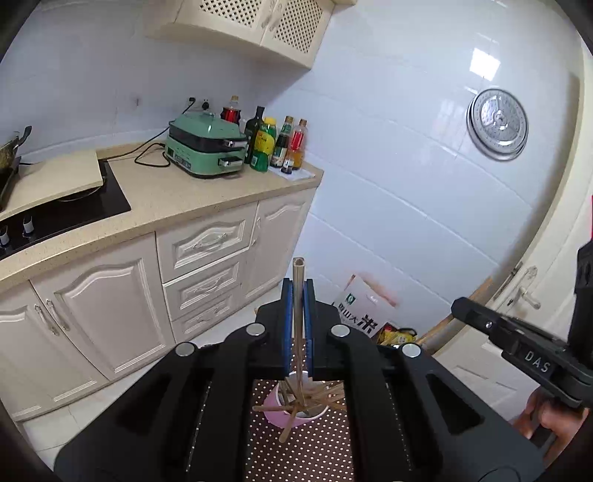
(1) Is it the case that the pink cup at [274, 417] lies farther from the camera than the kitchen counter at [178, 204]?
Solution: no
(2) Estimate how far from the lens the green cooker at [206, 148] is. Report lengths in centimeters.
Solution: 70 centimeters
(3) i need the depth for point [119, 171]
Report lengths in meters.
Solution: 0.62 meters
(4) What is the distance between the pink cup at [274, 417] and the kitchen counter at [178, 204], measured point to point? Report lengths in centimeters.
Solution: 58 centimeters
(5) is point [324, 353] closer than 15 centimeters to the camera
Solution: yes
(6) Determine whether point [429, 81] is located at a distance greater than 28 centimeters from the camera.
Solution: yes
